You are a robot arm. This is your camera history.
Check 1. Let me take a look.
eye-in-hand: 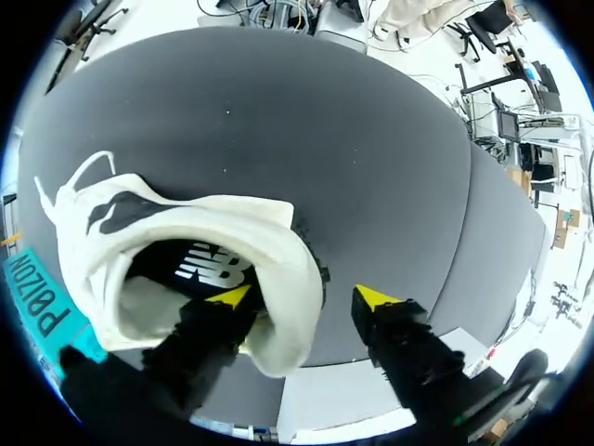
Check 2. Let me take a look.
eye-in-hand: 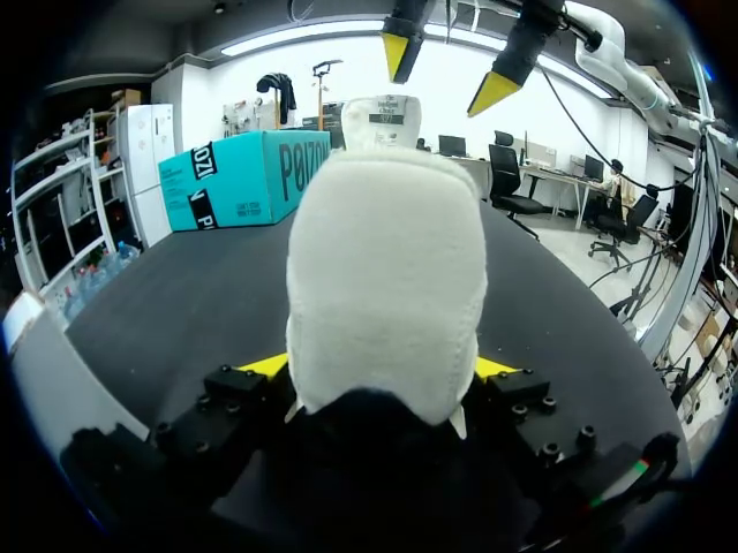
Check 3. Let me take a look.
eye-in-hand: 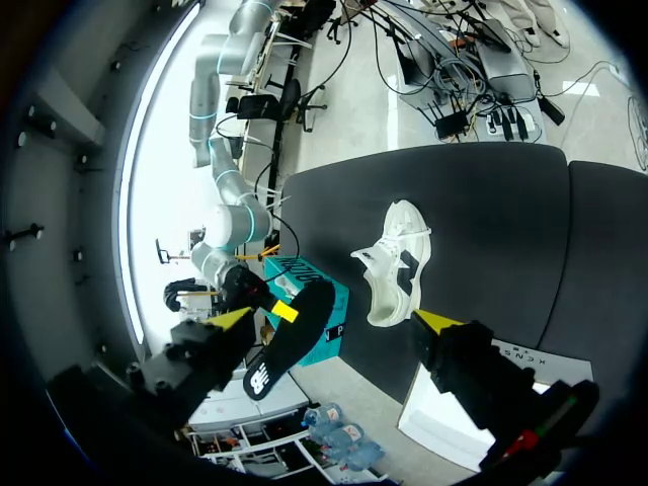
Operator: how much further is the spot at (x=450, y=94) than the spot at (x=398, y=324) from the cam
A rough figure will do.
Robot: approximately 325 millimeters
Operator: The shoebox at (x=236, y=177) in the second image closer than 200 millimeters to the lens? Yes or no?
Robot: no
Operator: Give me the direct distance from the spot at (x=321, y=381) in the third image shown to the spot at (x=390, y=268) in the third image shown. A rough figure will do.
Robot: approximately 2556 millimeters
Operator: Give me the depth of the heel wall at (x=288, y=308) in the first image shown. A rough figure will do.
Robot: approximately 85 millimeters
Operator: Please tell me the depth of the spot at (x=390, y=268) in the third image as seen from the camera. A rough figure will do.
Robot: approximately 418 millimeters
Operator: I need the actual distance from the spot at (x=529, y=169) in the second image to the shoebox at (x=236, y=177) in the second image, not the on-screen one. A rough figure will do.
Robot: approximately 3180 millimeters
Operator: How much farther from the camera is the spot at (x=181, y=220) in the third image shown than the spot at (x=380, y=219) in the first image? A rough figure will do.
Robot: 2466 millimeters
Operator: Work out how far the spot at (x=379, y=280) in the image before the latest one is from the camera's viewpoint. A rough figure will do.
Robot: approximately 57 millimeters
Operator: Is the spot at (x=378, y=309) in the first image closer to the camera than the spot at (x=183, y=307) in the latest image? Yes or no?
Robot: yes
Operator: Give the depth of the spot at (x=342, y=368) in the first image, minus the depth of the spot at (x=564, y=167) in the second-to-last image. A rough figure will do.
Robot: -2476 millimeters
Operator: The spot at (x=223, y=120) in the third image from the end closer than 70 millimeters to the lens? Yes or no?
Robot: no
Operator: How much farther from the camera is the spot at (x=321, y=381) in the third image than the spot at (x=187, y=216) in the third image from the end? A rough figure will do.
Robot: 2174 millimeters
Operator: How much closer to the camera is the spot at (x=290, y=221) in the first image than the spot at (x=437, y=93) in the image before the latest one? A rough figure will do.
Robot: 2287 millimeters
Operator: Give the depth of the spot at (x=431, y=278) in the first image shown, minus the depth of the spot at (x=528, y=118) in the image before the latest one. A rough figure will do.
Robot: -2212 millimeters
